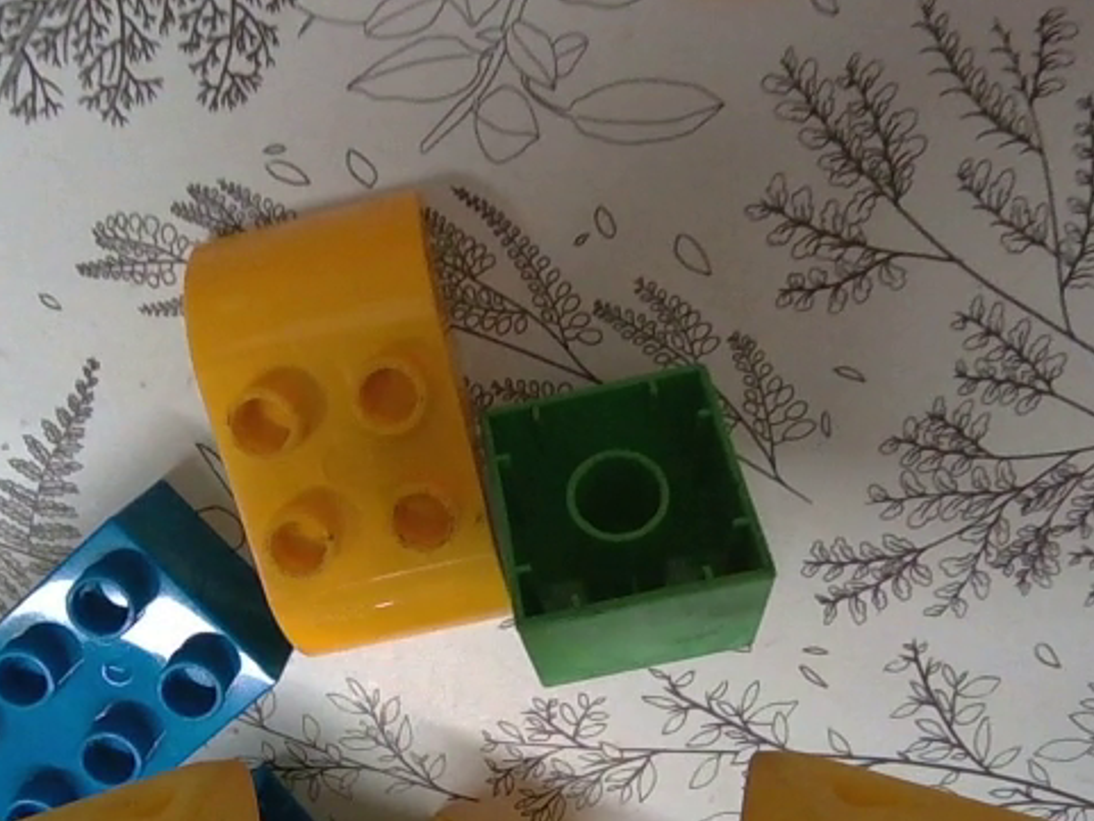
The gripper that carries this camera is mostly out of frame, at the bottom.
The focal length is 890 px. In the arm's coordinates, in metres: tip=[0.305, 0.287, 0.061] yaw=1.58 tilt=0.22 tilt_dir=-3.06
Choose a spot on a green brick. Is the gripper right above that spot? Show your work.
Green brick: pixel (626, 519)
Where the gripper would land: (502, 621)
Error right in the image ≈ 0.016 m
Error up in the image ≈ 0.021 m
Image right, in the arm's axes = (cos(yaw), sin(yaw)) = (cos(1.58), sin(1.58)) = (-0.009, 1.000)
Image up, in the arm's axes = (-sin(yaw), cos(yaw)) = (-1.000, -0.009)
Move = error right × image right + error up × image up = 0.016 × (-0.009, 1.000) + 0.021 × (-1.000, -0.009) = (-0.021, 0.016) m
Goal = tip + move = (0.305, 0.287) + (-0.021, 0.016) = (0.284, 0.303) m
Length of the move = √((-0.021)² + 0.016²) = 0.026 m
Lined up (within 0.02 m)? 0.026 ≥ 0.02, so no
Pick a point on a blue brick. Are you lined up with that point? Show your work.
Blue brick: pixel (87, 678)
Where the gripper would land: (502, 621)
Error right in the image ≈ -0.058 m
Error up in the image ≈ 0.000 m
Image right, in the arm's axes = (cos(yaw), sin(yaw)) = (cos(1.58), sin(1.58)) = (-0.009, 1.000)
Image up, in the arm's axes = (-sin(yaw), cos(yaw)) = (-1.000, -0.009)
Move = error right × image right + error up × image up = -0.058 × (-0.009, 1.000) + 0.000 × (-1.000, -0.009) = (0.001, -0.058) m
Goal = tip + move = (0.305, 0.287) + (0.001, -0.058) = (0.306, 0.229) m
Length of the move = √(0.001² + (-0.058)²) = 0.058 m
Lined up (within 0.02 m)? 0.058 ≥ 0.02, so no
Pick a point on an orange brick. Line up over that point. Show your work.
Orange brick: pixel (344, 446)
Where the gripper would land: (502, 621)
Error right in the image ≈ -0.020 m
Error up in the image ≈ 0.032 m
Image right, in the arm's axes = (cos(yaw), sin(yaw)) = (cos(1.58), sin(1.58)) = (-0.009, 1.000)
Image up, in the arm's axes = (-sin(yaw), cos(yaw)) = (-1.000, -0.009)
Move = error right × image right + error up × image up = -0.020 × (-0.009, 1.000) + 0.032 × (-1.000, -0.009) = (-0.032, -0.020) m
Goal = tip + move = (0.305, 0.287) + (-0.032, -0.020) = (0.273, 0.267) m
Length of the move = √((-0.032)² + (-0.020)²) = 0.038 m
Lined up already (within 0.02 m)? 0.038 ≥ 0.02, so no
